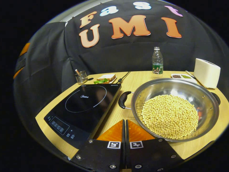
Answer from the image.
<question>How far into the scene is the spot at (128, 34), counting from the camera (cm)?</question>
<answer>It's 46.0 centimeters away.</answer>
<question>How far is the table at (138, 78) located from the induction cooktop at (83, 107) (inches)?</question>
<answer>12.5 inches or so.</answer>
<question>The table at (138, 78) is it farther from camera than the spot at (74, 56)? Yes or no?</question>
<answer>no</answer>
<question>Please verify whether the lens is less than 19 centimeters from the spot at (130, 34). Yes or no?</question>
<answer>no</answer>
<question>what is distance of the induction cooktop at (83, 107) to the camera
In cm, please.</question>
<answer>Estimated at 19.7 centimeters.</answer>
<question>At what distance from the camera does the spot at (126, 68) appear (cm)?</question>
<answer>It's roughly 63.7 centimeters from the lens.</answer>
